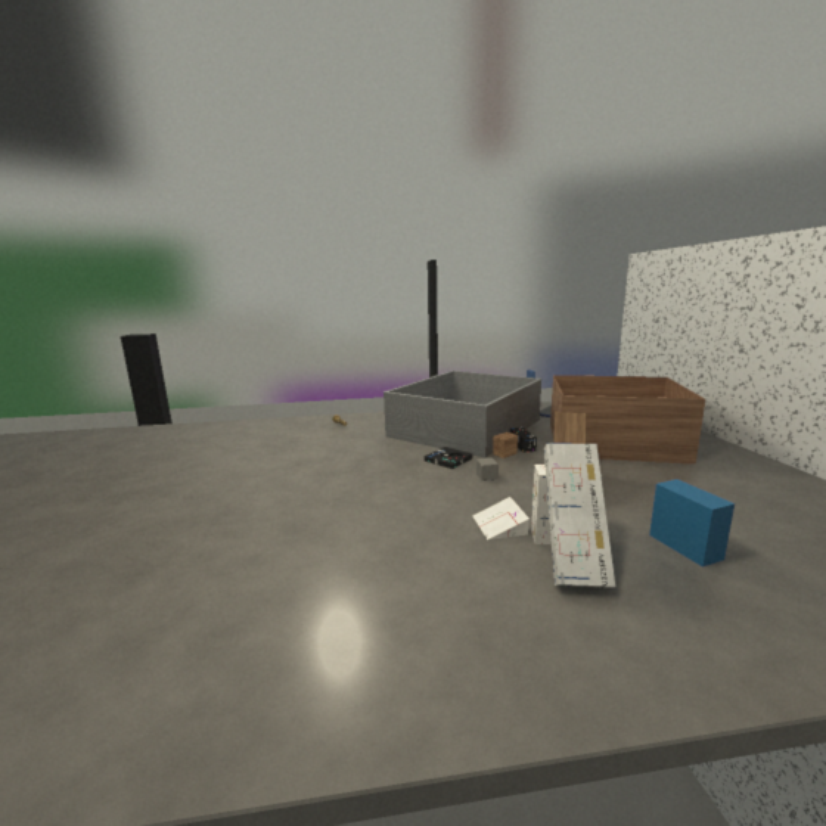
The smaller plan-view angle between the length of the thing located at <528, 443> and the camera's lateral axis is 81 deg.
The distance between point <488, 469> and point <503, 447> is 0.120m.
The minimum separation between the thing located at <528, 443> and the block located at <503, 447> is 0.016m.
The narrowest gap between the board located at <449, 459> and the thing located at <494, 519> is 0.190m.
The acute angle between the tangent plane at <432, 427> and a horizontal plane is 90 deg.
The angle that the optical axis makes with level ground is 15 deg.
